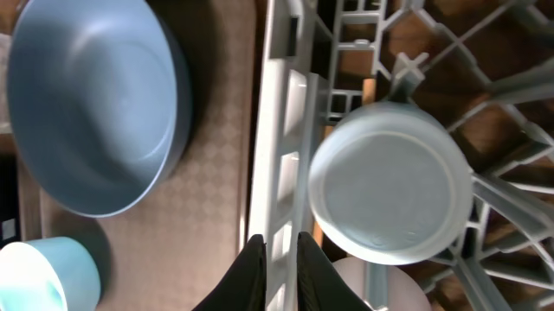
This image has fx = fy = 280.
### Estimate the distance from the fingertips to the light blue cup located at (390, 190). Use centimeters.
4.7 centimeters

